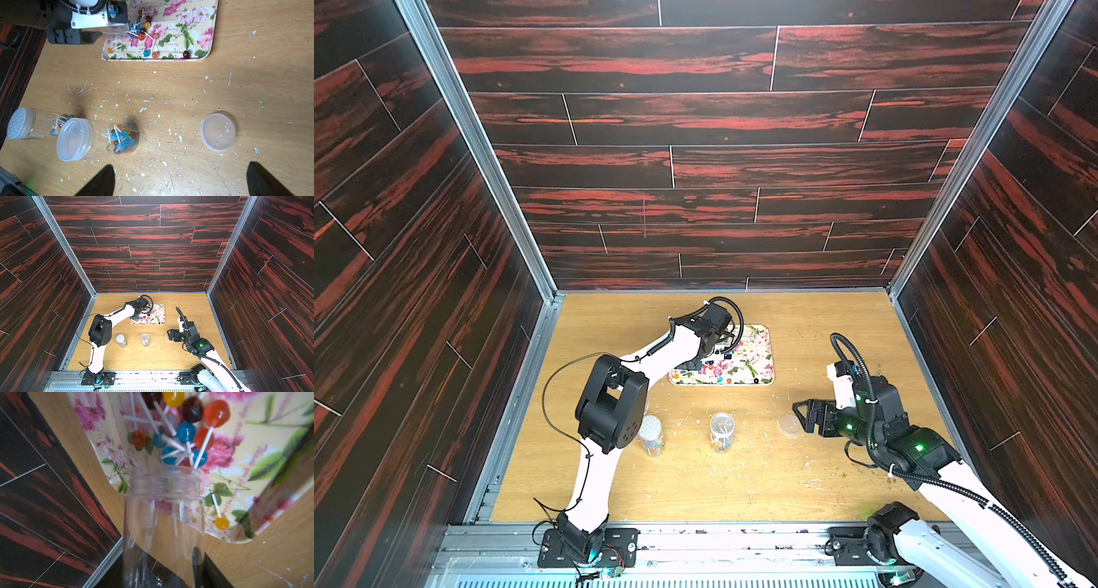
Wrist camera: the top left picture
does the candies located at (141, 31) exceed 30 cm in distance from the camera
Yes

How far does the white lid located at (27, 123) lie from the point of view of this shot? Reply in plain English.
The white lid located at (27, 123) lies at roughly 32.2 cm from the camera.

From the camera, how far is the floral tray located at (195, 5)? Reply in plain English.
The range from the camera to the floral tray located at (195, 5) is 31.0 cm.

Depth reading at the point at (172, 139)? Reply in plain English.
The camera sees the point at (172, 139) at a depth of 28.1 cm.

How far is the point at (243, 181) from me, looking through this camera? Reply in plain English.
The point at (243, 181) is at a depth of 20.9 cm.

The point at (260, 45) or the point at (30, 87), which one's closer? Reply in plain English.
Depth-wise, of the point at (30, 87) and the point at (260, 45), the nearer is the point at (260, 45).

